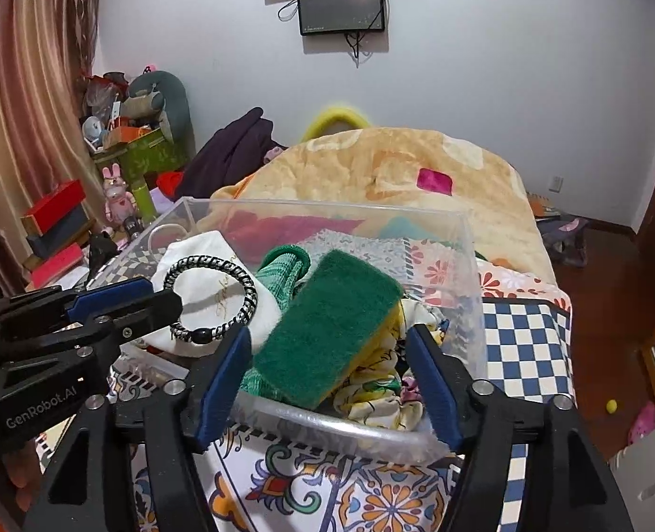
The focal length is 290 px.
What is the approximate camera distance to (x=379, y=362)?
136 millimetres

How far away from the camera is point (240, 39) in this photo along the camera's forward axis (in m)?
1.147

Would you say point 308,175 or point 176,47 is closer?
point 308,175

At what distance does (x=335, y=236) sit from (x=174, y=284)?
13.0 centimetres

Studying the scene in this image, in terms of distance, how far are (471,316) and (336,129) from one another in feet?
4.789

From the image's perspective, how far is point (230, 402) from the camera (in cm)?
8.7

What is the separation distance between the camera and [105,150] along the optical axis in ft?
3.895

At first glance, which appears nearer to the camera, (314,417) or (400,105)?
(314,417)

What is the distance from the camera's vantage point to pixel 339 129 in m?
1.395

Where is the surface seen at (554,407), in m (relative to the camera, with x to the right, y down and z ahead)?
(0.065, 0.041, 0.057)

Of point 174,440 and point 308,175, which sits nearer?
point 174,440

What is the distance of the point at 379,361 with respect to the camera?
0.447 ft

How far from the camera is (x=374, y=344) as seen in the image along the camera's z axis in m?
0.122

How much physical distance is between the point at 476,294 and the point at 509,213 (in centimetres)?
55.2

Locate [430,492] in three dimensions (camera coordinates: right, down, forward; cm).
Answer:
(5.9, 13.1, 12.3)

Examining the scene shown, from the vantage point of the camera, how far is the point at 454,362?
87mm

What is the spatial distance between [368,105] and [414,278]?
52.76 inches

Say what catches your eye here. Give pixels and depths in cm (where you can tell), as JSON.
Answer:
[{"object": "green-and-yellow sponge", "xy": [330, 328], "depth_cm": 11.0}, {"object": "floral cloth", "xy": [382, 389], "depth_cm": 13.2}, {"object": "clear plastic box", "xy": [475, 276]}, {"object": "yellow ball", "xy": [612, 406]}, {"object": "black-and-white braided ring", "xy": [214, 295]}, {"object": "peach blanket", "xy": [382, 167], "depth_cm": 66.0}]
